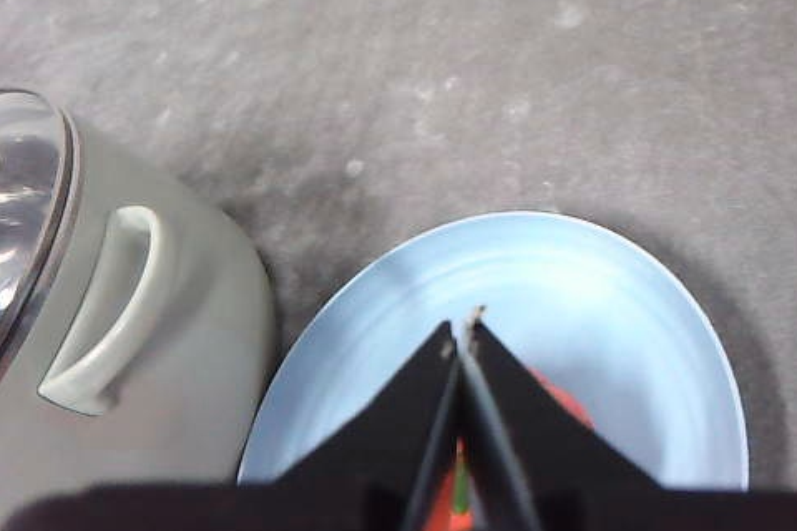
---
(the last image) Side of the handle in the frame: left.
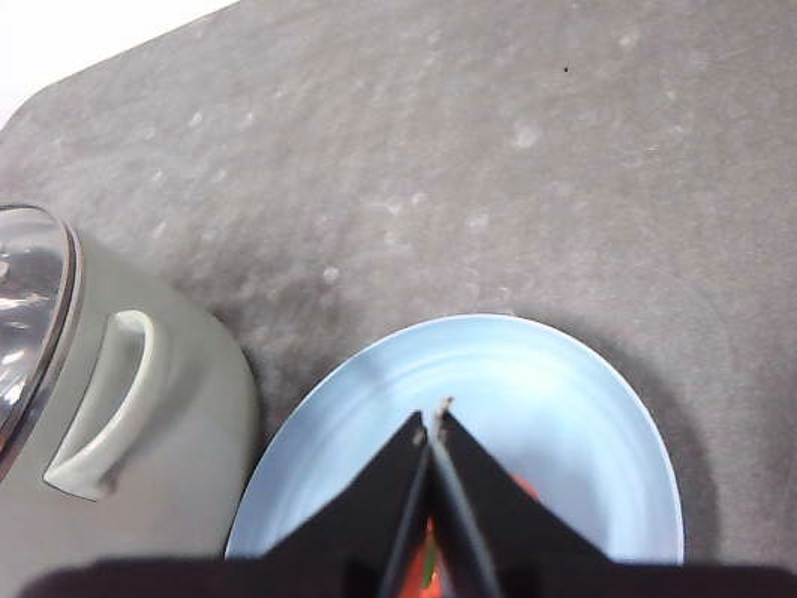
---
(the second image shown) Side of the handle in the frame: left.
